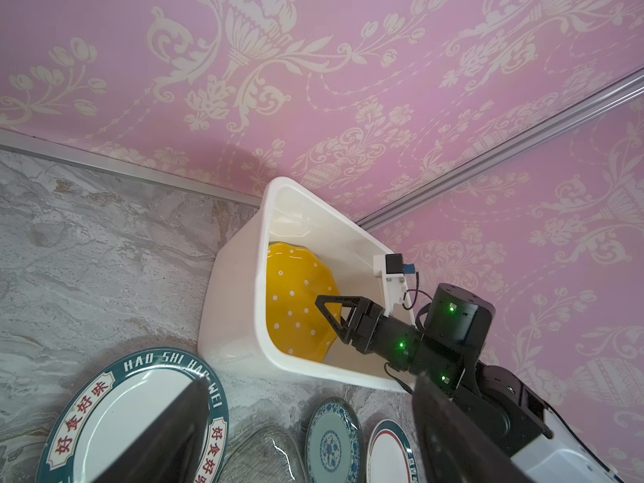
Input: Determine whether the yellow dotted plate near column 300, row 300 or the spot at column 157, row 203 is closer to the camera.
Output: the spot at column 157, row 203
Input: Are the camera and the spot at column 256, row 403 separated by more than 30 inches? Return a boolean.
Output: false
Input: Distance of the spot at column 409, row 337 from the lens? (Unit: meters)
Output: 0.362 meters
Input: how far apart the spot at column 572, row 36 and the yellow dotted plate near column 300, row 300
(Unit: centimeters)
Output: 56.7 centimeters
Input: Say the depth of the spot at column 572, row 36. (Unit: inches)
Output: 16.4 inches
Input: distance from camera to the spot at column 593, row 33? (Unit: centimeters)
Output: 42.1 centimeters
